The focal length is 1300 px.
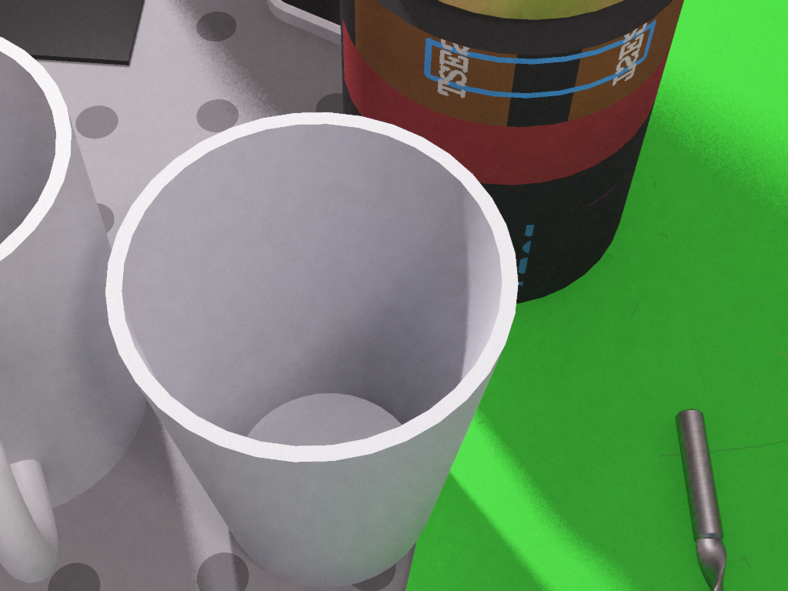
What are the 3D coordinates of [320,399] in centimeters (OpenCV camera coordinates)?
(-1.9, 2.7, 34.0)

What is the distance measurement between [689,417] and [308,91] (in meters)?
0.155

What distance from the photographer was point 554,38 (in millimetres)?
266

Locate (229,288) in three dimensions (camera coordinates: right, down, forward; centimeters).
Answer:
(-3.7, -0.2, 29.2)

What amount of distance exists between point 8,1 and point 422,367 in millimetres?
203

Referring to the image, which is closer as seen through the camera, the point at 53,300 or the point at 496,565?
the point at 53,300

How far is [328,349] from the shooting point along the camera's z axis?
325 millimetres

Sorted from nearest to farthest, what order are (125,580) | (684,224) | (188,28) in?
1. (125,580)
2. (684,224)
3. (188,28)

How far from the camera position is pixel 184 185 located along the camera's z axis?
26.0cm

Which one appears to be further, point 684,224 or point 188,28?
point 188,28

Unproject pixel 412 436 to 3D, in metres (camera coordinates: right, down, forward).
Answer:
(0.003, 0.025, 0.227)

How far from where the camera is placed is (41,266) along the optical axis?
0.257 meters

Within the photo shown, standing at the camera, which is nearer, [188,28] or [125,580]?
[125,580]

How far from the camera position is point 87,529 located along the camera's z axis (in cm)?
32.7

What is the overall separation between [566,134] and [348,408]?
0.095 metres

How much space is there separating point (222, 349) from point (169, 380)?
0.107 feet

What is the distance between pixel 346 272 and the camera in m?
0.300

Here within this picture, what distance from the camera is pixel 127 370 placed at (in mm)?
322

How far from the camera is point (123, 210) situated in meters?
0.378

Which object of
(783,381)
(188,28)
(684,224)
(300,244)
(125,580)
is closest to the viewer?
(300,244)

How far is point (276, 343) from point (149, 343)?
63mm

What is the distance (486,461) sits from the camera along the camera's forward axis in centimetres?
33.6

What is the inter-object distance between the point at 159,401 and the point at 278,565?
88 millimetres
